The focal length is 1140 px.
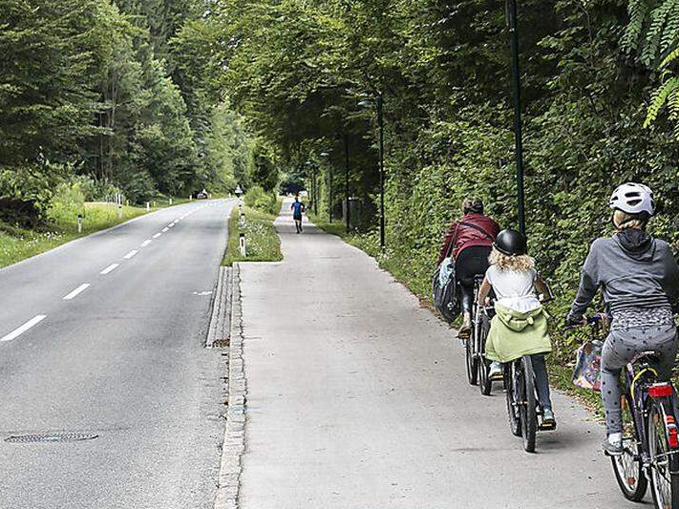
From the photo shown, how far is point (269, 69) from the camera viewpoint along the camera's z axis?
130ft

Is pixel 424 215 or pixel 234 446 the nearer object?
pixel 234 446

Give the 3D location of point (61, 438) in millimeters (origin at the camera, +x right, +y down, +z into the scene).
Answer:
(-2236, 1484, 9244)

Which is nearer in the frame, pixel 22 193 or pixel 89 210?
pixel 22 193

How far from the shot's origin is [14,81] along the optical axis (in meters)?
43.4

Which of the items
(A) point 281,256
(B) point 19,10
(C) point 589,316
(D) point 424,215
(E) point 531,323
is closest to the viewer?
(C) point 589,316

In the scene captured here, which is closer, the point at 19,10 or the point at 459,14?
the point at 459,14

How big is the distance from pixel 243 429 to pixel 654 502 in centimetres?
384

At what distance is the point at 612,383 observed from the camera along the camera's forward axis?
20.9ft

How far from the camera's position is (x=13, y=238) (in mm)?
42163

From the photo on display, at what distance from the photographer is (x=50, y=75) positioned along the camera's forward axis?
146 feet

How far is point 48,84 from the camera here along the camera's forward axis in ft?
147

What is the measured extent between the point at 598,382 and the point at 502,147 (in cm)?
959

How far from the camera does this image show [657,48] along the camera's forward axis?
723cm

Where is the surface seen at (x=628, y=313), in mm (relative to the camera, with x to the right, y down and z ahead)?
(1561, 319, 6129)

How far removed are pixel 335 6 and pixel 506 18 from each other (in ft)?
65.1

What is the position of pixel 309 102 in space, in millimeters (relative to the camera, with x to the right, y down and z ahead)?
(-1087, -5587, 42086)

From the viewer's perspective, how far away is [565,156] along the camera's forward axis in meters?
12.8

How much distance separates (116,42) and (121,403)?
4125 cm

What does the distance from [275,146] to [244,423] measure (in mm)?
38197

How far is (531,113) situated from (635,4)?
30.9 feet

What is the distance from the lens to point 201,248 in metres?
37.5

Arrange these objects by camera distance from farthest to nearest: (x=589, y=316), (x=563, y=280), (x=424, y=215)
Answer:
(x=424, y=215), (x=563, y=280), (x=589, y=316)
